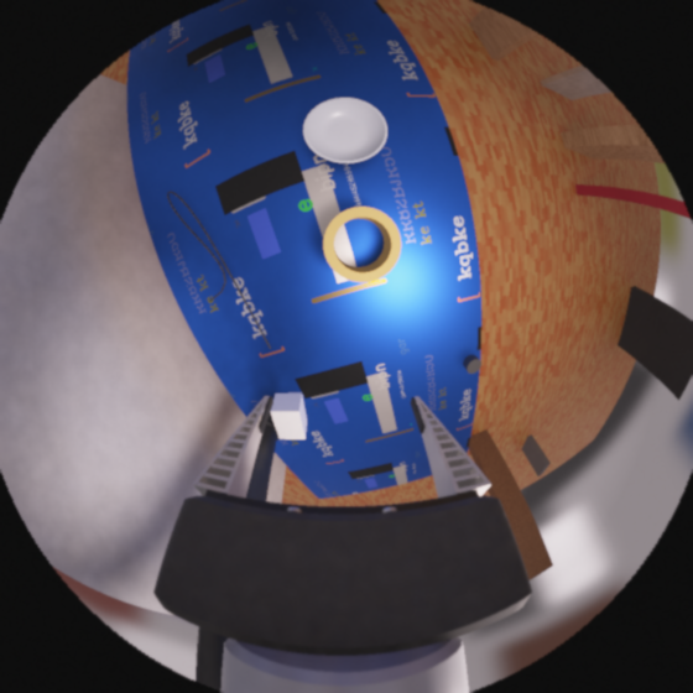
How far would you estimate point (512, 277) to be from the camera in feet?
3.132

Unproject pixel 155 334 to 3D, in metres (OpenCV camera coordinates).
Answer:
(-0.467, -0.029, 0.421)

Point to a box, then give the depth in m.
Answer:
[290,416], 0.408 m

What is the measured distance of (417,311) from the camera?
14.90 inches

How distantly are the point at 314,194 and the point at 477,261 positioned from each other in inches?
11.39

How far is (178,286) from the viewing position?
0.326m

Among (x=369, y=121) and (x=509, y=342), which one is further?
(x=509, y=342)

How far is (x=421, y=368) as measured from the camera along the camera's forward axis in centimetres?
43.8

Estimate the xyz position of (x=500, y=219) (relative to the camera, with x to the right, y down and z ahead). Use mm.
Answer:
(745, -613, 808)

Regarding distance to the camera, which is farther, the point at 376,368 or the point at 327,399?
the point at 327,399

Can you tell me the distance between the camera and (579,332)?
1.156m

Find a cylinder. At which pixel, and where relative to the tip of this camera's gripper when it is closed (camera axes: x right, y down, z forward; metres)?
[472,364], offset (0.259, 0.002, 0.275)

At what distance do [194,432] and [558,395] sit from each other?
2658 mm

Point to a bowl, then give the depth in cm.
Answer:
(345, 130), 22.6 cm

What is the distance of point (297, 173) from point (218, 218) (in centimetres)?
14.1

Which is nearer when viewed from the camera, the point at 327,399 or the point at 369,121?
the point at 369,121

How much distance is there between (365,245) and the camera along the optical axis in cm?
32.2

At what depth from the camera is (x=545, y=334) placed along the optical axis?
1.143 meters

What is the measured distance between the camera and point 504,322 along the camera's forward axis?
3.552 feet

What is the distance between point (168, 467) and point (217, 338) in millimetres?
321
